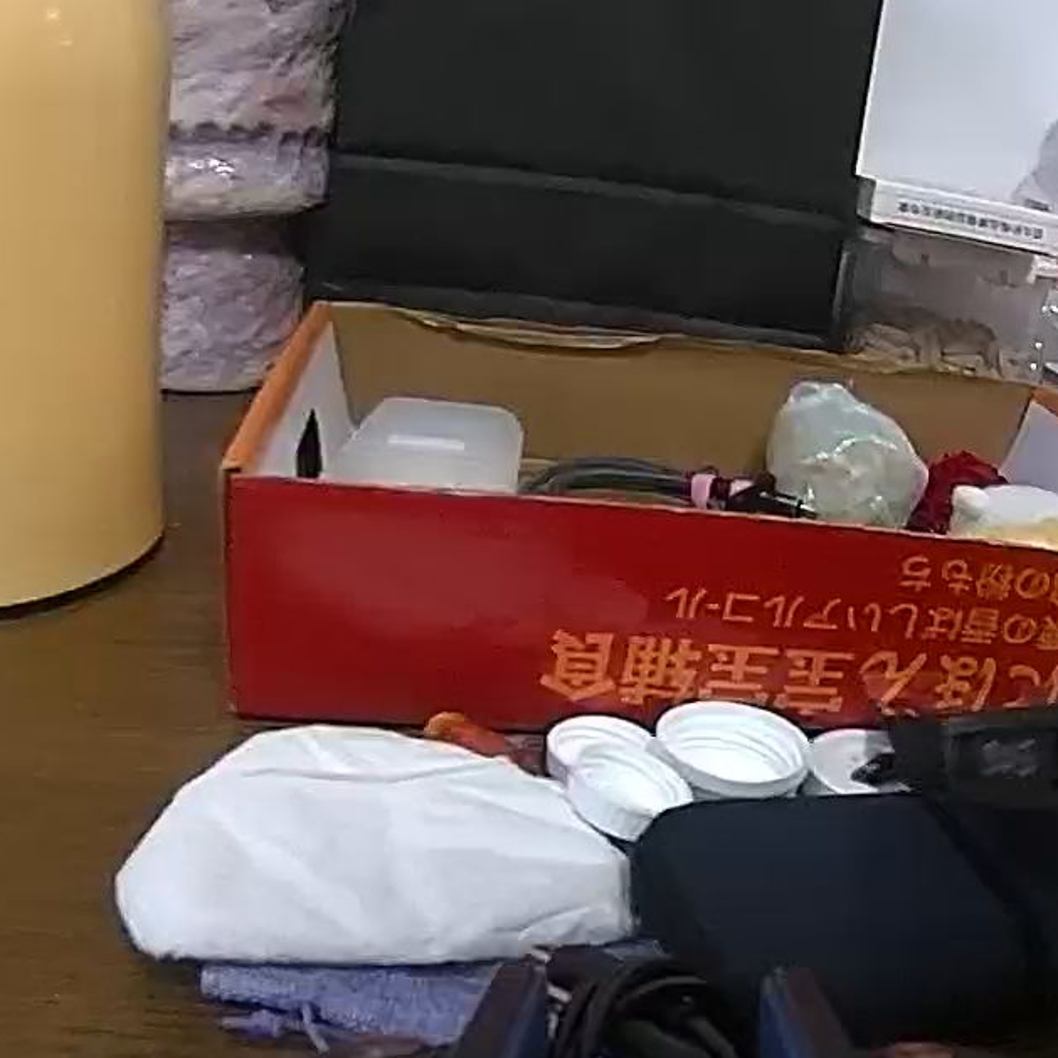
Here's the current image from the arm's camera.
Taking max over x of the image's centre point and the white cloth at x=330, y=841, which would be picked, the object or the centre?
the centre
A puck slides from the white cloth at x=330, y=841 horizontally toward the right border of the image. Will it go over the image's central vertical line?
yes
